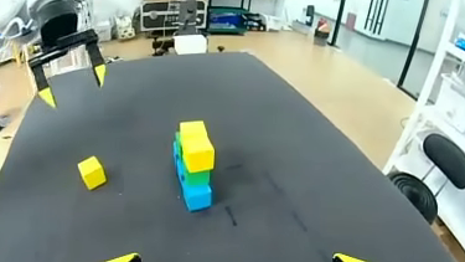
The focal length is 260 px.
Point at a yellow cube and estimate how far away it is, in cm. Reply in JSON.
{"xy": [197, 149], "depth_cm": 29.0}
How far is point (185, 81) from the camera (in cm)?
61.5
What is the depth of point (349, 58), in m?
3.72
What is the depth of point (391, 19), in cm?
299.0
